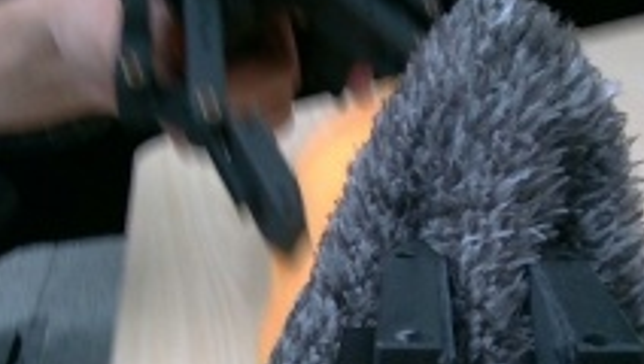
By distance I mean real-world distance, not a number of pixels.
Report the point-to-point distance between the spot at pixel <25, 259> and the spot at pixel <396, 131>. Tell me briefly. About 186.8 cm, straight-line.
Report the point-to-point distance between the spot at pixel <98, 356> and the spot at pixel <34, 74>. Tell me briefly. About 118.6 cm, straight-line.
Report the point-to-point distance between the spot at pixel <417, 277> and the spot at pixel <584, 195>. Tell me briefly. About 3.1 cm, straight-line.
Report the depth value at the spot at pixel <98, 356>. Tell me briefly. Roughly 140.2 cm.
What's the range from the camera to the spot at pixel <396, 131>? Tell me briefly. About 9.8 cm from the camera.
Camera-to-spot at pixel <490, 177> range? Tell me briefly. 9.1 cm from the camera.
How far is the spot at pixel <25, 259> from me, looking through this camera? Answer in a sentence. The spot at pixel <25, 259> sits about 179.1 cm away.
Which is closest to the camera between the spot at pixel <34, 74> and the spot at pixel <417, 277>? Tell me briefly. The spot at pixel <417, 277>, I think.
